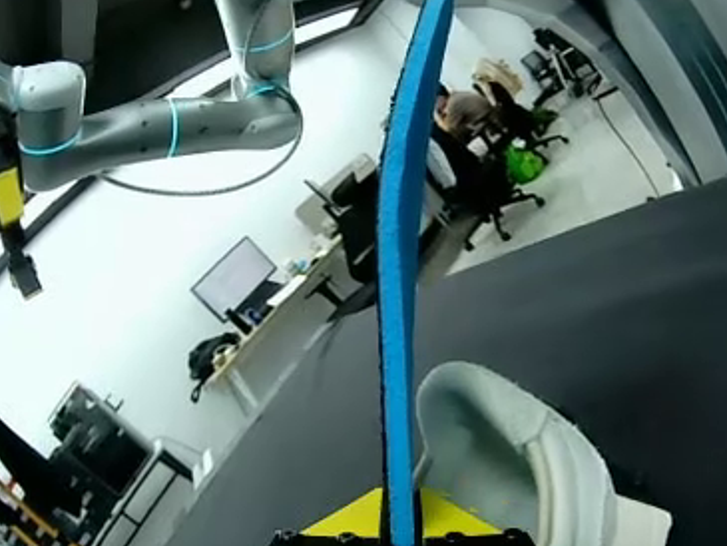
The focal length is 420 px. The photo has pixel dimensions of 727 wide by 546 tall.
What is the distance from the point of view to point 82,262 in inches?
101.16

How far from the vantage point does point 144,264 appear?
2791 millimetres

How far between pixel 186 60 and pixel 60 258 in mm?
1814

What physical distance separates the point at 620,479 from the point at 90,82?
141.05 inches

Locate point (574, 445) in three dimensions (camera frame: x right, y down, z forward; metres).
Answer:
(0.067, 0.054, 0.114)

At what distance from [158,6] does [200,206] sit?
1.836m

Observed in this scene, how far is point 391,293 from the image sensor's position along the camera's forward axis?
0.091 meters

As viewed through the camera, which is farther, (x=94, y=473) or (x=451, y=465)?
(x=94, y=473)

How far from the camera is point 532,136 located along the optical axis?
370.7 centimetres

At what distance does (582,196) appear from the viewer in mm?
2321

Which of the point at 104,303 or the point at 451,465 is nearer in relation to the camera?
the point at 451,465

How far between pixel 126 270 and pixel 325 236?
5.054 ft

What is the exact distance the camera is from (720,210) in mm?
243

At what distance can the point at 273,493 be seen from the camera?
0.456 metres

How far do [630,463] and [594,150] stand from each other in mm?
3253

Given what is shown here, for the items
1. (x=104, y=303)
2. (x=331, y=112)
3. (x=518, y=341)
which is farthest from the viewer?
(x=331, y=112)

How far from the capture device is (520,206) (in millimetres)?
3011

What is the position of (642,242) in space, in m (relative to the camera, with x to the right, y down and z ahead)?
(0.234, -0.034, 0.302)

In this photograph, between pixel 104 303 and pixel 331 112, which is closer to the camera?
pixel 104 303

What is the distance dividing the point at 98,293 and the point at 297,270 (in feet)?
4.841

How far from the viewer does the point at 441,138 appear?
8.647 feet

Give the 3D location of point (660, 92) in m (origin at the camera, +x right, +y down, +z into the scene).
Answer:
(0.455, -0.309, 0.504)

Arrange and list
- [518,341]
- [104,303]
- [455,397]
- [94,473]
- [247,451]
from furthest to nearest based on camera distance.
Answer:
[104,303]
[94,473]
[247,451]
[518,341]
[455,397]
